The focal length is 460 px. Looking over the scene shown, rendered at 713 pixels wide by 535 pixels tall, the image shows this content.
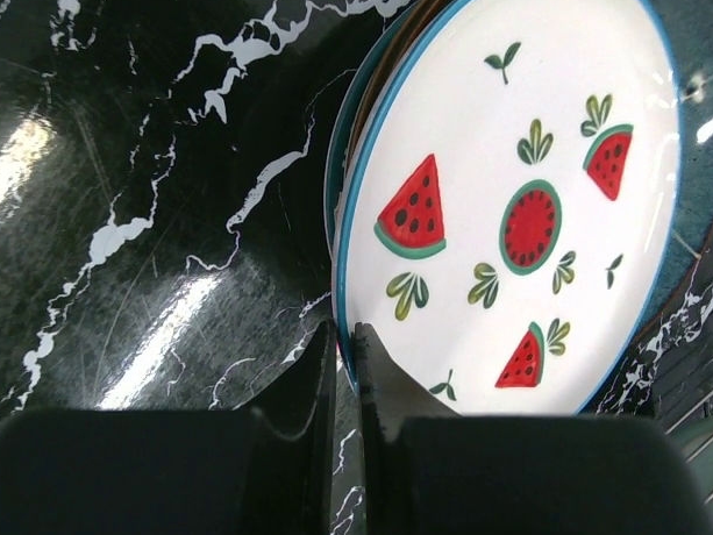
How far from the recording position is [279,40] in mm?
192

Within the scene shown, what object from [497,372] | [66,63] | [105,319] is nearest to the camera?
[66,63]

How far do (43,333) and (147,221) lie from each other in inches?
2.46

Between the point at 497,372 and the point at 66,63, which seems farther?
the point at 497,372

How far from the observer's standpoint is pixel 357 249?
16.0 cm

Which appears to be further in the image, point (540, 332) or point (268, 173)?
point (540, 332)

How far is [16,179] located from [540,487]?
0.660 ft

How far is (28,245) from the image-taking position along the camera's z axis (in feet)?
0.574

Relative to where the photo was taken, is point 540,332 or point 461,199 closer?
point 461,199

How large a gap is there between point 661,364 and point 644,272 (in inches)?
7.73

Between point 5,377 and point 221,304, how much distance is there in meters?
0.091

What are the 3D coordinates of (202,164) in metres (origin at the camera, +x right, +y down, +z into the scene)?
(-0.065, -0.044, 0.193)

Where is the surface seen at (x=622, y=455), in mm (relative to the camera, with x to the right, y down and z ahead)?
(19, 13, 32)

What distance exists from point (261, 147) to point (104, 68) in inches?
2.56

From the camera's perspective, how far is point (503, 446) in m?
0.035

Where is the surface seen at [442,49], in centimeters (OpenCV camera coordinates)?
(3.0, -7.6, 15.8)

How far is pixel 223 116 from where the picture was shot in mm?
192

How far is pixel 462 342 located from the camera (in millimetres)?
204

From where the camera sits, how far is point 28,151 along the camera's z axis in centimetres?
16.7

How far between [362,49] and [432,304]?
120 mm

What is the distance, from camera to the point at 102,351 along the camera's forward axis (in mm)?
197

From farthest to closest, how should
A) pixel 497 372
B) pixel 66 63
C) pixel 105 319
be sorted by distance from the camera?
1. pixel 497 372
2. pixel 105 319
3. pixel 66 63

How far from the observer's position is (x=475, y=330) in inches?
8.12
